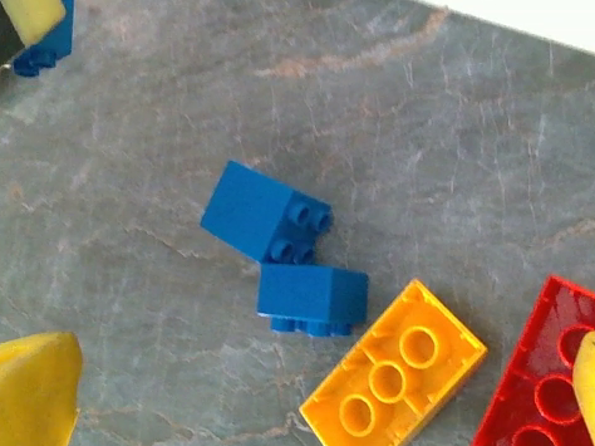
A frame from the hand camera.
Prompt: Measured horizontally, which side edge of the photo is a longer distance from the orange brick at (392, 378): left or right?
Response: left

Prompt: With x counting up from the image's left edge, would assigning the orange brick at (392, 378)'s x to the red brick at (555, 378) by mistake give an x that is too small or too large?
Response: too small

